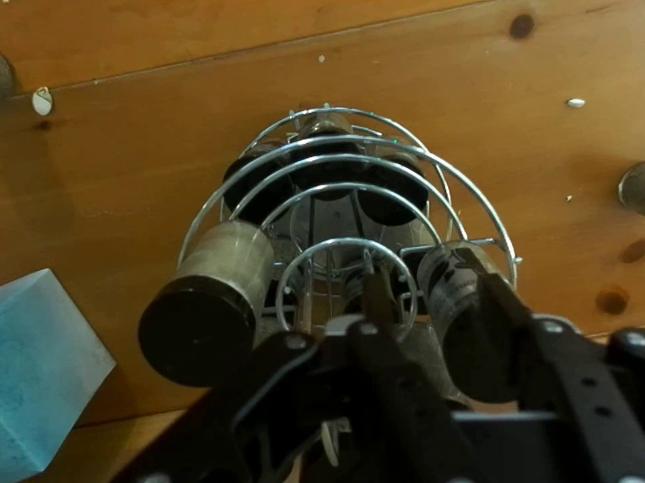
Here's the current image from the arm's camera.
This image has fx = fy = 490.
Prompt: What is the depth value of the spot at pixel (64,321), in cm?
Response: 40.5 centimeters

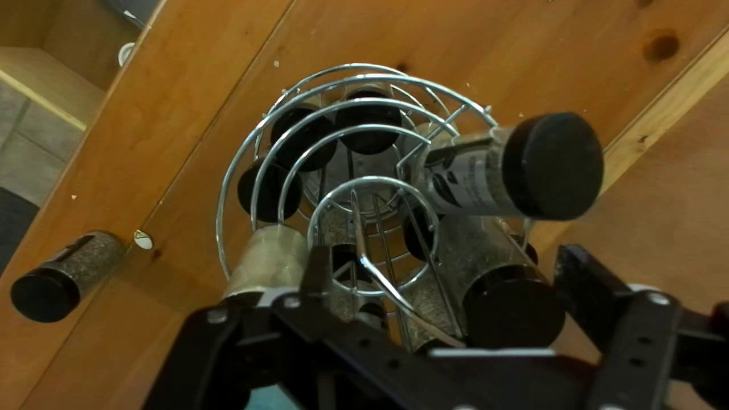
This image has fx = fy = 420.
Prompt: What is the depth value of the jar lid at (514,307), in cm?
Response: 17.0 centimeters

